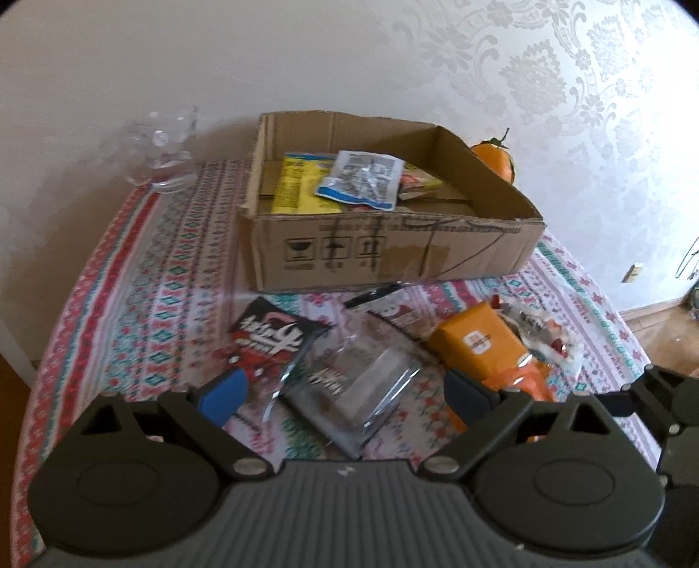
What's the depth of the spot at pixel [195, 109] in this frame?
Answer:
32.0 cm.
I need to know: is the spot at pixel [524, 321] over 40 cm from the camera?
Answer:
No.
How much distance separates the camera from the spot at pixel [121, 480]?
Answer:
4.6 cm.
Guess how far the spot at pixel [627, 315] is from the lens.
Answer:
110.2 cm.
